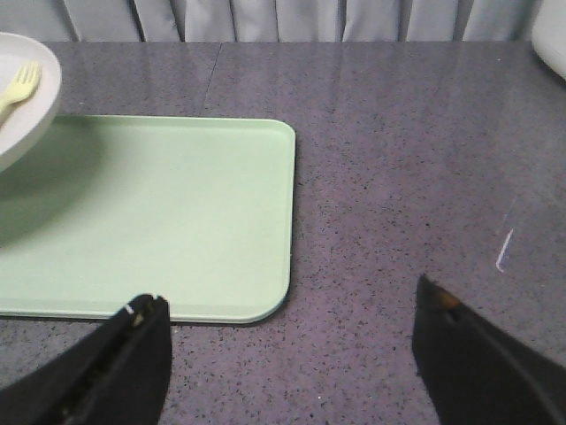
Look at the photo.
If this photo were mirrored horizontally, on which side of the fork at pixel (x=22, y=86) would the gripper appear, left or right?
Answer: Left.
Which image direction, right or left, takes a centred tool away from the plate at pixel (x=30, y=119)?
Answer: Right.
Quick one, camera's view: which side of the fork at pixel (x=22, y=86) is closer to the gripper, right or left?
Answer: Right.
